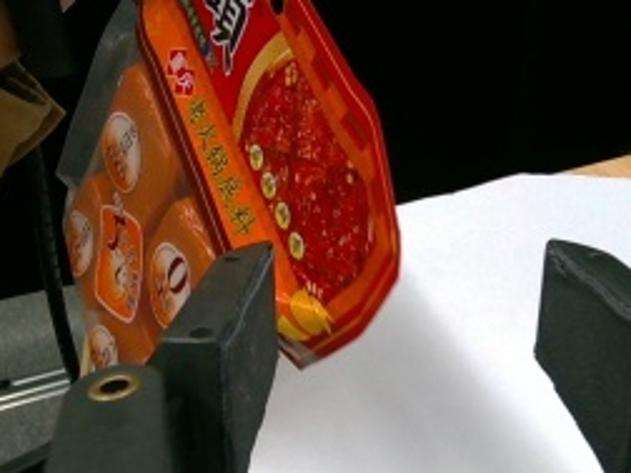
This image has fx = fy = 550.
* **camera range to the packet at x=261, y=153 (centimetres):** 18.9
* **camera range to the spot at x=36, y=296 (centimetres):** 157.4
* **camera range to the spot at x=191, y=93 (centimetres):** 21.7
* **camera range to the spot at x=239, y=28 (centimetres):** 19.3
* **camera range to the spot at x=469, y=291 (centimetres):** 38.6
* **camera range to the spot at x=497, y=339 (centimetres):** 34.4
